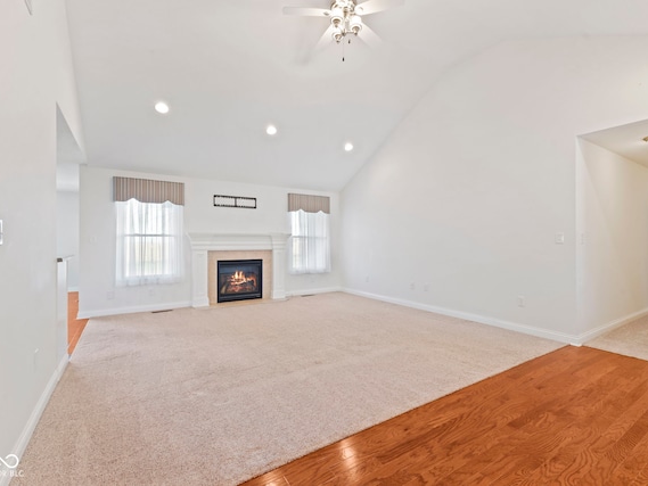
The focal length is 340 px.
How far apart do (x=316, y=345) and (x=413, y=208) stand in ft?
10.3

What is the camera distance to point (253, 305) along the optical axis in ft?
20.3

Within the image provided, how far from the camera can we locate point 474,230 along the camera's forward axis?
4785 millimetres

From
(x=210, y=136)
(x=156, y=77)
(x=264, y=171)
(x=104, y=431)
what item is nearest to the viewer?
(x=104, y=431)

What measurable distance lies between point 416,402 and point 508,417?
610 millimetres

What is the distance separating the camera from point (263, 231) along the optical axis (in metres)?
6.93

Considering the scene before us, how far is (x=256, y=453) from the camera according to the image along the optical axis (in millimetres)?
1890

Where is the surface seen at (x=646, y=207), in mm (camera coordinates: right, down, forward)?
(5025, -550, 5035)

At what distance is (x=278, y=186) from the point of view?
704cm

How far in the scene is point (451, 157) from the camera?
16.8 ft

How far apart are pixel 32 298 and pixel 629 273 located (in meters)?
6.70

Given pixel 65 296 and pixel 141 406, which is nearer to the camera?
pixel 141 406

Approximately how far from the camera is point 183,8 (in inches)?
139

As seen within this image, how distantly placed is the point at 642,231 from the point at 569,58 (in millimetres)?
3137

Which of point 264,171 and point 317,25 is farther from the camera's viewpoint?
point 264,171

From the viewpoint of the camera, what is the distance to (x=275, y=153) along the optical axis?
606cm

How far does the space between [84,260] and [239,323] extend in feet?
8.91

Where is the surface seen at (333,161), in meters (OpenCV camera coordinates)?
(0.19, -1.63, 6.67)

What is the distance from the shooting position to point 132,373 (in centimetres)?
306

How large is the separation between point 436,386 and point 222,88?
4450 mm

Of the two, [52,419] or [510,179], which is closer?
[52,419]

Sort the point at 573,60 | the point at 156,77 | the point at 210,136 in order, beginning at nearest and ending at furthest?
the point at 573,60 < the point at 156,77 < the point at 210,136

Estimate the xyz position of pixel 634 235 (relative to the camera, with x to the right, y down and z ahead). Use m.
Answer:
(4.57, -0.12, 4.75)
